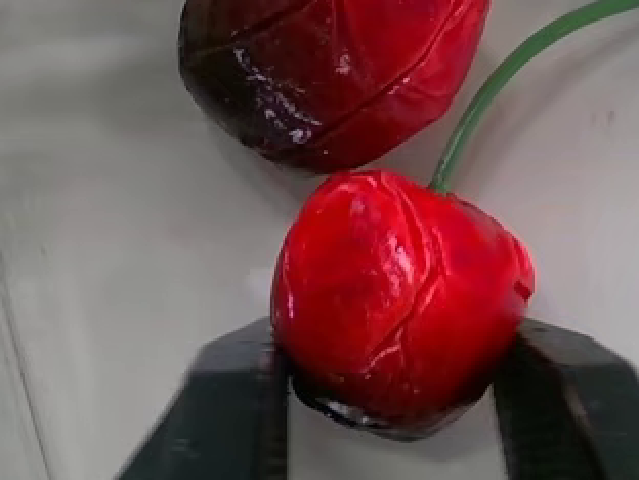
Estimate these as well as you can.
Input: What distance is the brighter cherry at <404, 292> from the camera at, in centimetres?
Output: 8.3 cm
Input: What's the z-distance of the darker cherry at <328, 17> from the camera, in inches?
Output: 3.4 in
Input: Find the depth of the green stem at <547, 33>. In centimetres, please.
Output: 10.5 cm
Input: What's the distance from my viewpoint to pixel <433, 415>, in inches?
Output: 3.4 in
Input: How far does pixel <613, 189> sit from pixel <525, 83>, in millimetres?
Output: 19 mm
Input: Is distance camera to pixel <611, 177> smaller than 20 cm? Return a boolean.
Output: True
